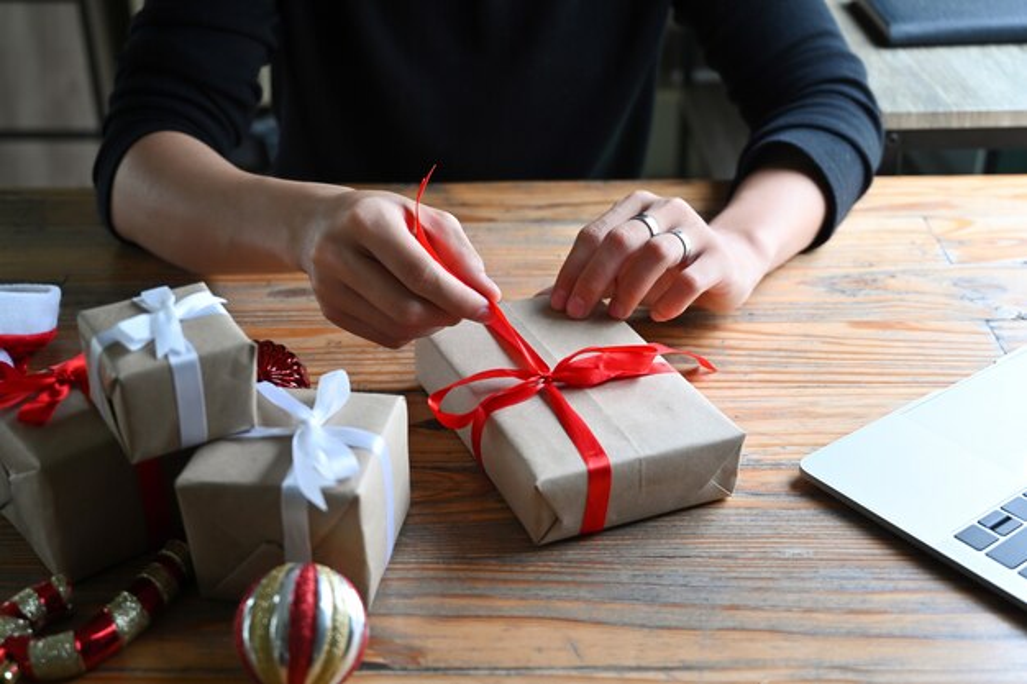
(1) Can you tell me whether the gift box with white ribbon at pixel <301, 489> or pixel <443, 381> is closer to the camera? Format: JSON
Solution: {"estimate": "gift box with white ribbon at pixel <301, 489>"}
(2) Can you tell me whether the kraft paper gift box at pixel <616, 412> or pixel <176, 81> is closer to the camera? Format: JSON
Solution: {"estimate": "kraft paper gift box at pixel <616, 412>"}
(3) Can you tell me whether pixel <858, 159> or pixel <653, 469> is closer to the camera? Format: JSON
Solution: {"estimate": "pixel <653, 469>"}
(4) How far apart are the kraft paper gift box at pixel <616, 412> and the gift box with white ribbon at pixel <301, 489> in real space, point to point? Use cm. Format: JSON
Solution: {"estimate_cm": 19.9}
